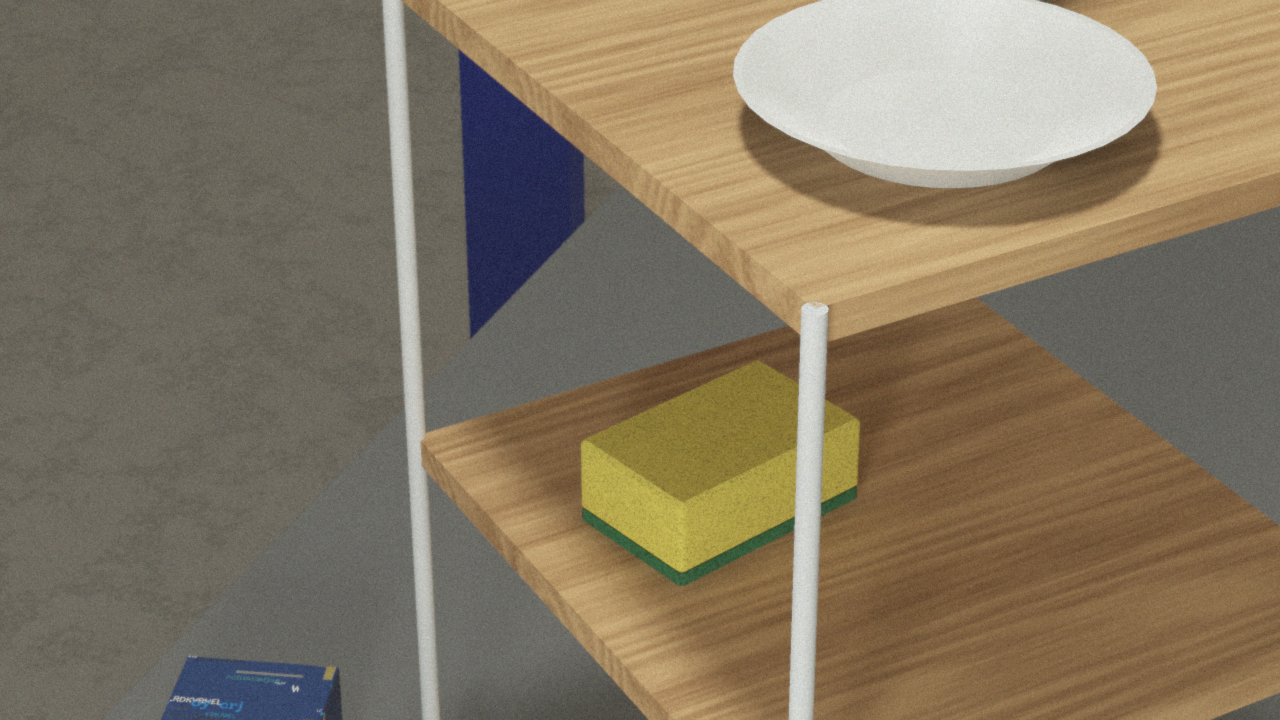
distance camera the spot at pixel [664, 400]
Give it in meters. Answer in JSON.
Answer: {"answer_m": 1.24}
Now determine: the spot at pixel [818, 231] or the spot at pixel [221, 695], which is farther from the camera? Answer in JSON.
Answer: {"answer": "spot at pixel [221, 695]"}
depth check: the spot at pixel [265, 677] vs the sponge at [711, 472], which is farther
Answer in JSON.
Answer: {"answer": "spot at pixel [265, 677]"}
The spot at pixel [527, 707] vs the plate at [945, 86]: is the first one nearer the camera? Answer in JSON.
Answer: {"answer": false}
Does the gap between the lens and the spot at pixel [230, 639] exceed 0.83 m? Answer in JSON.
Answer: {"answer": true}
